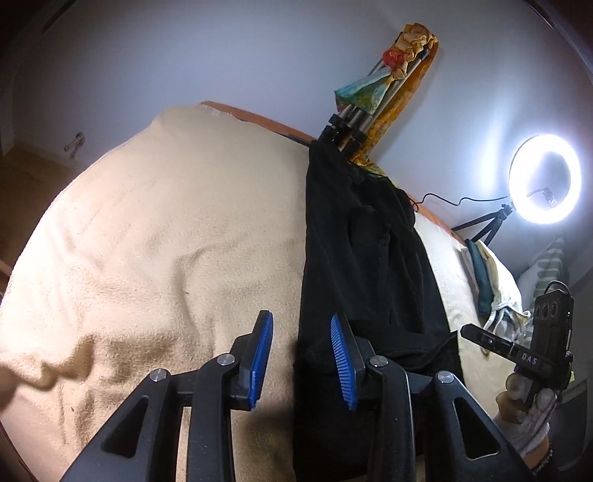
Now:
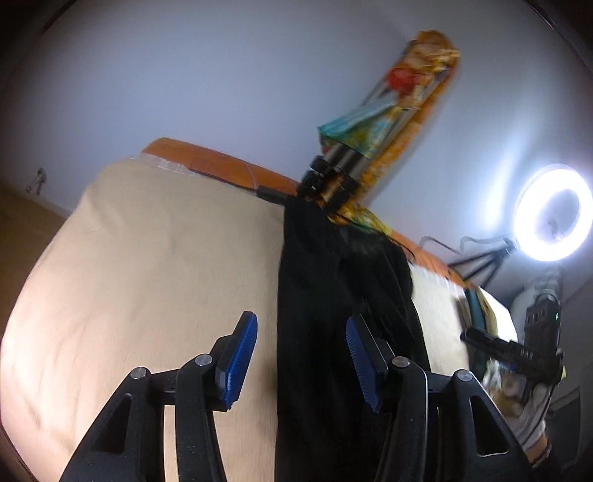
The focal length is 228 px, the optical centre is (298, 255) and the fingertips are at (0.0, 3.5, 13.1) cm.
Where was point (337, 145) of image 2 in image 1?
[349, 105]
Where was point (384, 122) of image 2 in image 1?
[383, 89]
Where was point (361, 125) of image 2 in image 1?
[366, 91]
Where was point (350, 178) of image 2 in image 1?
[360, 132]
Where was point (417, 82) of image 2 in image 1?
[404, 59]
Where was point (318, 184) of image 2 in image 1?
[335, 136]
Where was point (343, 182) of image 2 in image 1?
[354, 135]
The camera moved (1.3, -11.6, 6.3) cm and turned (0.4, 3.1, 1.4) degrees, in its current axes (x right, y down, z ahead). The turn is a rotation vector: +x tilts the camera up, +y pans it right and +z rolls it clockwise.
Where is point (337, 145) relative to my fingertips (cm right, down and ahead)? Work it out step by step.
Match in image 1: (349, 105)
Lens distortion: too large to triangulate
Estimated depth ≈ 26.3 cm
Right of the camera ≈ 4.9 cm
Down from the camera ≈ -14.1 cm
From the fingertips = (right, down, depth) − fingertips = (4.9, -14.1, 26.3) − (0.0, 3.5, 13.1) = (4.9, -17.6, 13.2) cm
If I closed now, would that point be between the fingertips? no
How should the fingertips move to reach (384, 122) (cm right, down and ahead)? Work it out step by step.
Match in image 1: (383, 89)
Lens distortion: too large to triangulate
Estimated depth ≈ 22.6 cm
Right of the camera ≈ 10.4 cm
Down from the camera ≈ -16.0 cm
From the fingertips = (right, down, depth) − fingertips = (10.4, -16.0, 22.6) − (0.0, 3.5, 13.1) = (10.4, -19.5, 9.5) cm
If I closed now, would that point be between the fingertips? no
